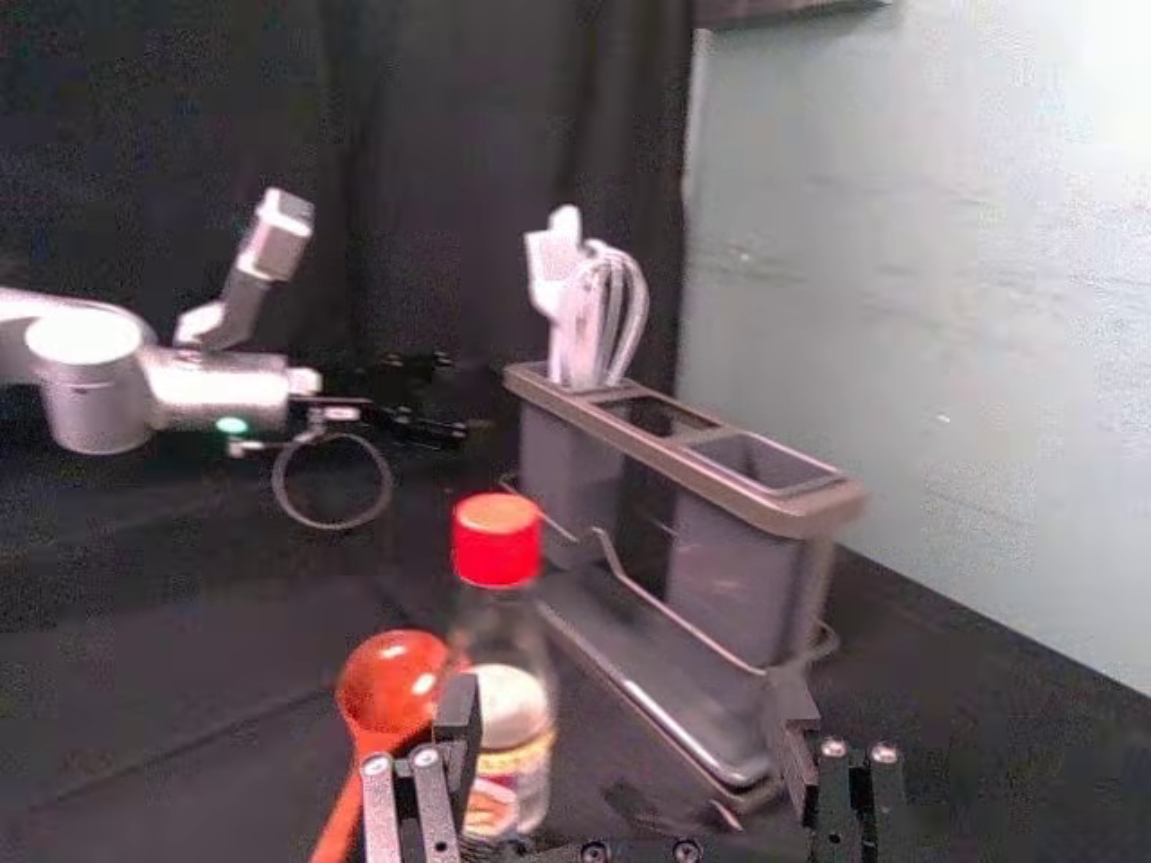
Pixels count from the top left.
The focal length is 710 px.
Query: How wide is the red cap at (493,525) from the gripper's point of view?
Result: Approximately 3.0 cm.
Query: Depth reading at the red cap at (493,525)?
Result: Approximately 23.8 cm.
